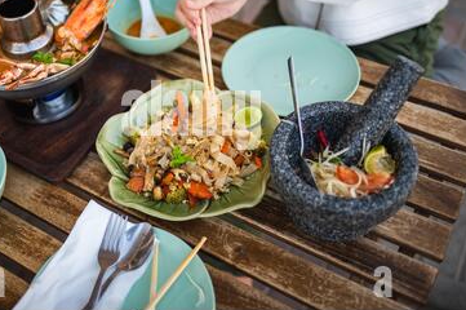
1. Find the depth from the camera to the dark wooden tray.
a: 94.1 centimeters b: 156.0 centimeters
a
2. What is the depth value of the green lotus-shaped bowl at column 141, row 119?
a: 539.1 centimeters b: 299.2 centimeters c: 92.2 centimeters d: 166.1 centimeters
c
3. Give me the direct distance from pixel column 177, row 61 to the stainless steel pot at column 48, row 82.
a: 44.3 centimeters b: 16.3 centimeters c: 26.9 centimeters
c
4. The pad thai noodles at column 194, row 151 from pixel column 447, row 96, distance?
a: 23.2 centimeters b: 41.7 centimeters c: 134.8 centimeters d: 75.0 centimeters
b
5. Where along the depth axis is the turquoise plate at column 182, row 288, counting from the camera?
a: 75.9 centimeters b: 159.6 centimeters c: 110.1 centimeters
a
